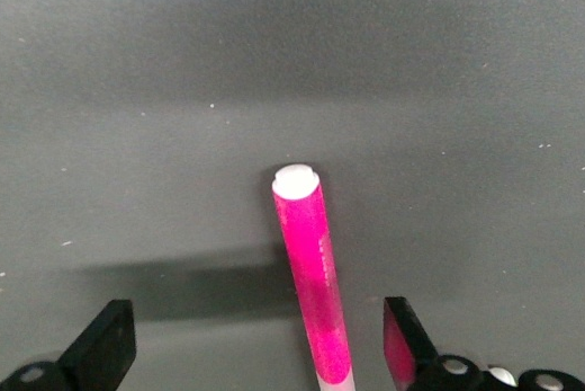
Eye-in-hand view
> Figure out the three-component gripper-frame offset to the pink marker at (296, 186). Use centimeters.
The move is 1.3 centimeters to the right, 5.7 centimeters up and 2.0 centimeters back.
